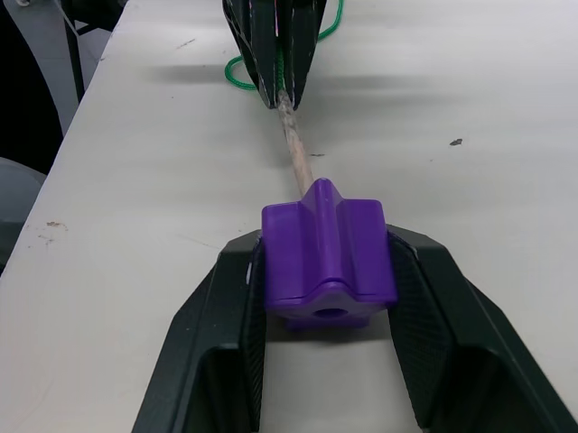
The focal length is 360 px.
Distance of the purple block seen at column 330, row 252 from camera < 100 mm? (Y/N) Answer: Y
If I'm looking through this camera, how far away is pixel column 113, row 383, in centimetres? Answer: That's 8.2 cm.
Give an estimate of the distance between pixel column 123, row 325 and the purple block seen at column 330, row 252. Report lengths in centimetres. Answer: Approximately 5.8 cm.
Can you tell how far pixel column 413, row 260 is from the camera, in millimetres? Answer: Somewhere near 73 mm.
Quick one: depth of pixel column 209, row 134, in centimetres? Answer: 13.9 cm, roughly.
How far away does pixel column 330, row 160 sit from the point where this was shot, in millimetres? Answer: The depth is 132 mm.
